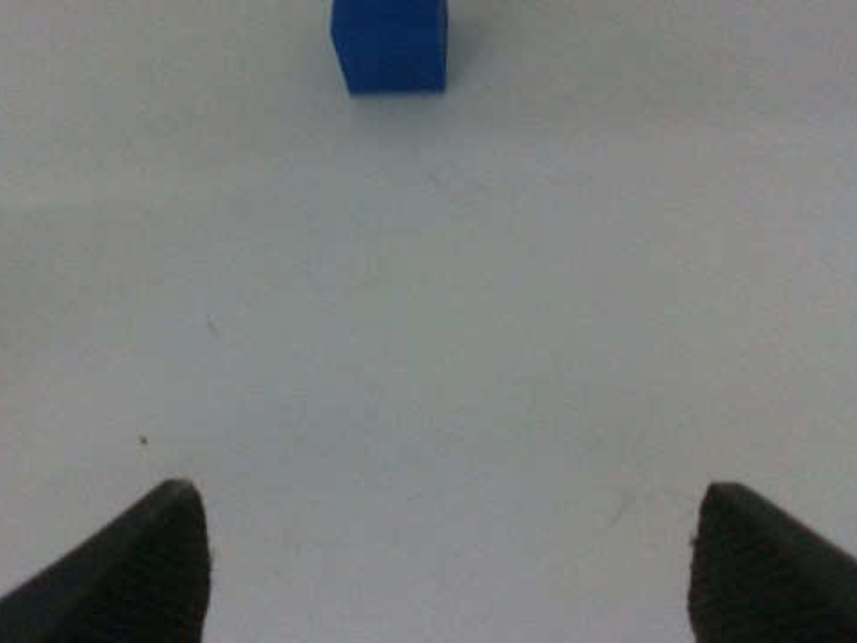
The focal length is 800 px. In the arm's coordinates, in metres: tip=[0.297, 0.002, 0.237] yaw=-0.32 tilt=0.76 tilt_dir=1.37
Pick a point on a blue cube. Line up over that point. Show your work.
Blue cube: at (391, 43)
Spot straight below the gripper: (483, 627)
Gap right in the image ≈ -0.031 m
Gap up in the image ≈ 0.251 m
Image right, in the arm's axes = (cos(yaw), sin(yaw)) = (cos(-0.32), sin(-0.32)) = (0.949, -0.315)
Image up, in the arm's axes = (-sin(yaw), cos(yaw)) = (0.315, 0.949)
Move = gap right × image right + gap up × image up = -0.031 × (0.949, -0.315) + 0.251 × (0.315, 0.949) = (0.050, 0.248) m
New position = tip + move = (0.297, 0.002) + (0.050, 0.248) = (0.347, 0.250) m
Distance to move = √(0.050² + 0.248²) = 0.253 m
Already lined up (within 0.02 m)? 0.253 ≥ 0.02, so no
